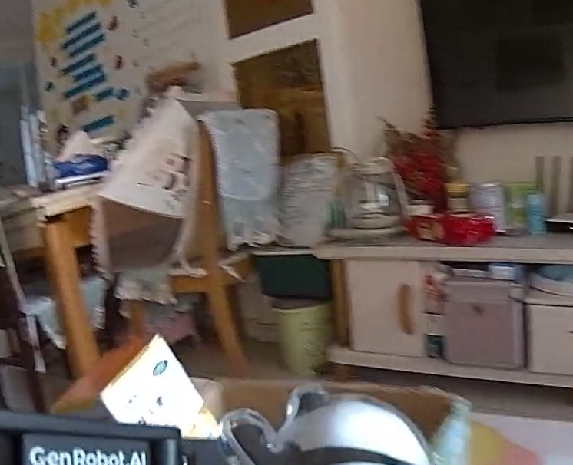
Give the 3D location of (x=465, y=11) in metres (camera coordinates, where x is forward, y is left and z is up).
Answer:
(1.479, -0.474, 0.649)

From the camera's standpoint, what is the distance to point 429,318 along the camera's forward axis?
1.442 metres

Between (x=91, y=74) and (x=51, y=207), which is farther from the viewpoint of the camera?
(x=91, y=74)

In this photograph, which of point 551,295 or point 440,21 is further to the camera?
point 440,21

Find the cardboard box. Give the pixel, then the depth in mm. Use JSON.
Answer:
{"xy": [439, 408], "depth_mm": 348}

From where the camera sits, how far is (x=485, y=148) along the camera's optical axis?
1.566 metres

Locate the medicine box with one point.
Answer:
(155,397)

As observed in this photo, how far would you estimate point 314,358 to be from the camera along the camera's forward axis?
174.3cm

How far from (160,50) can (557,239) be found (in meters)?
1.747

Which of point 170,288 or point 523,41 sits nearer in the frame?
point 523,41

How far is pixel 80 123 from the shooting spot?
108.33 inches

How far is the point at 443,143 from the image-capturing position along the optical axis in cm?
162.7

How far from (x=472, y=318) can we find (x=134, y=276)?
3.527ft

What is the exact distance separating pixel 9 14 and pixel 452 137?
3529 millimetres

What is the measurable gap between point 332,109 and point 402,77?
0.867 feet

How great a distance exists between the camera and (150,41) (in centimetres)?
233.6

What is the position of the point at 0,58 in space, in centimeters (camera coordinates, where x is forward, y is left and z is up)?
(408.7, 231.2, 151.3)

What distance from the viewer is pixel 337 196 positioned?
170.9 centimetres

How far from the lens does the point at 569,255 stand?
1198 mm
